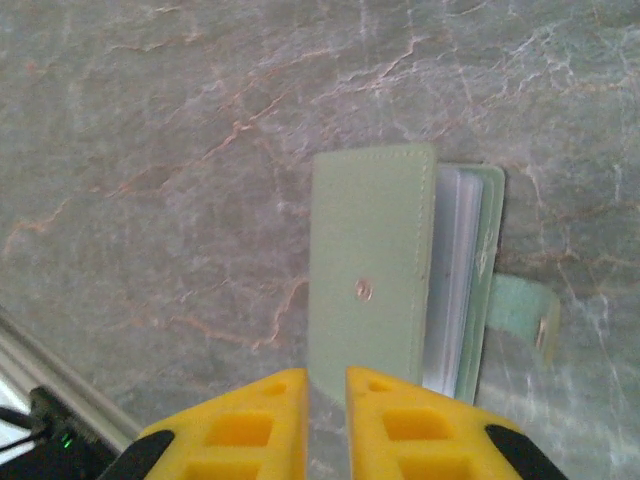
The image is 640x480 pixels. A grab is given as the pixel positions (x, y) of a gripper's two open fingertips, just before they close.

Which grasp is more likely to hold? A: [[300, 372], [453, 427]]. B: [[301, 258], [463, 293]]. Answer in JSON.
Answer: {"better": "B", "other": "off_balance"}

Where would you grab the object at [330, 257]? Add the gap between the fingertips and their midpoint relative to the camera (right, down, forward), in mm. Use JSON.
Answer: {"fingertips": [[296, 265], [473, 288]], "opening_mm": 86, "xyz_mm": [22, 17, 175]}

